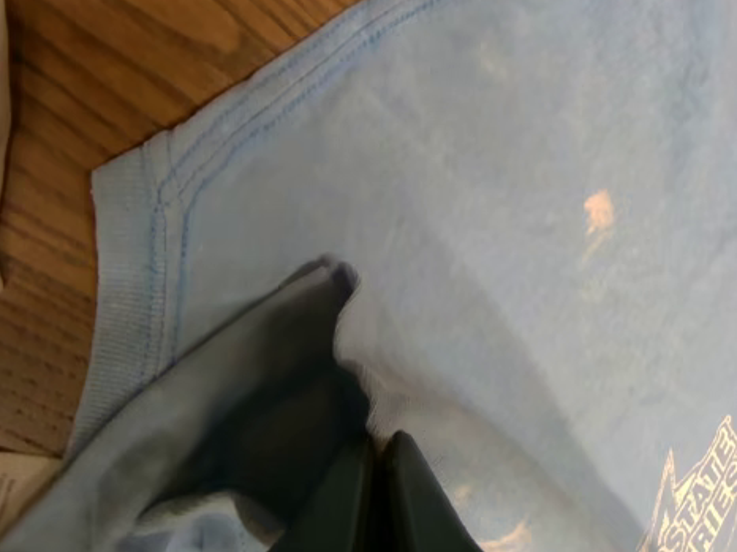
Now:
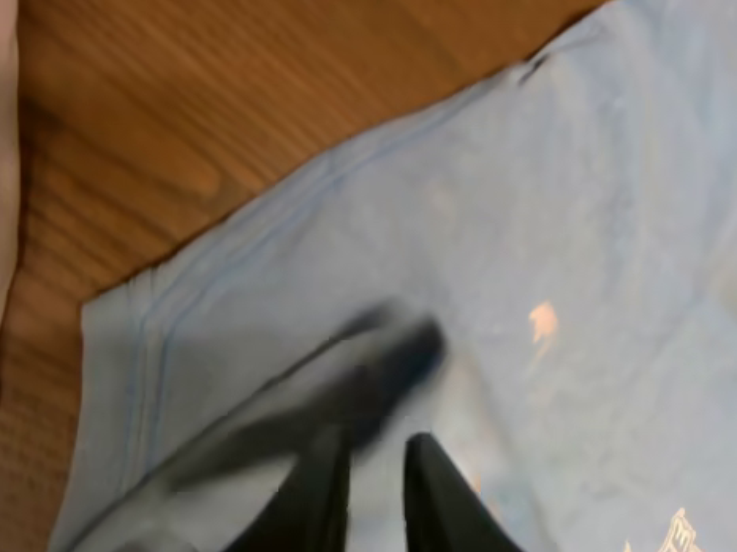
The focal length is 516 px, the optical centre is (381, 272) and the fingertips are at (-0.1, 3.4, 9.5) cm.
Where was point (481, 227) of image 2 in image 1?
[537, 100]
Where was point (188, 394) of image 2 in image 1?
[215, 274]
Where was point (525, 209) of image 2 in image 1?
[587, 80]
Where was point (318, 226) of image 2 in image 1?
[353, 90]
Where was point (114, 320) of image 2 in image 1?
[128, 188]
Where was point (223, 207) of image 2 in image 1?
[245, 66]
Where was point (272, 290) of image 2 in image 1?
[304, 161]
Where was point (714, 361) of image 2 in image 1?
out of view
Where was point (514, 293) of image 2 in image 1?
[570, 177]
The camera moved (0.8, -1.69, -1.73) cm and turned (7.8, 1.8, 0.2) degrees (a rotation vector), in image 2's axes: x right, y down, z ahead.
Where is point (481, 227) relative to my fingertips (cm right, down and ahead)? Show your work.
In image 1: (537, 100)
Lens distortion: small
With the camera's turn undone = (537, 100) rotated by (-7.8, -1.8, -0.2) degrees = (514, 176)
Shift in y = 176 - 227 = -51 px
Pixels from centre = 176 - 272 = -96 px
Depth = (focal length * move down - pixels from centre * move ahead) / shift = (516 * (-1.69) - (-96) * (-1.73)) / (-51) = (-872.04 - 166.08) / (-51) = -1038.12 / (-51) = 20.4 cm
Right of the camera = (x - centre x) * depth / focal length = (481 - 381) * 20.4 / 516 = 4.0 cm
Down from the camera = (y - centre y) * depth / focal length = (227 - 272) * 20.4 / 516 = -1.8 cm
Offset = (right, down, depth) - fingertips = (4.0, -1.8, 20.4) - (-0.1, 3.4, 9.5) = (4.1, -5.2, 10.9) cm
If I closed now, would that point be between the fingertips? no
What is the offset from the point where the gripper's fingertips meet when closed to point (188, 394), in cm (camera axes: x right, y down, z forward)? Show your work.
In image 1: (215, 274)
Lens distortion: small
With the camera's turn undone = (215, 274) rotated by (-7.8, -1.8, -0.2) degrees = (195, 346)
Shift in y = 346 - 394 = -48 px
Pixels from centre = 346 - 272 = 74 px
Depth = (focal length * move down - pixels from centre * move ahead) / shift = (516 * (-1.69) - 74 * (-1.73)) / (-48) = (-872.04 - (-128.02)) / (-48) = -744.02 / (-48) = 15.5 cm
Right of the camera = (x - centre x) * depth / focal length = (188 - 381) * 15.5 / 516 = -5.8 cm
Down from the camera = (y - centre y) * depth / focal length = (394 - 272) * 15.5 / 516 = 3.7 cm
Offset = (right, down, depth) - fingertips = (-5.8, 3.7, 15.5) - (-0.1, 3.4, 9.5) = (-5.7, 0.3, 6.0) cm
If I closed now, would that point be between the fingertips? no
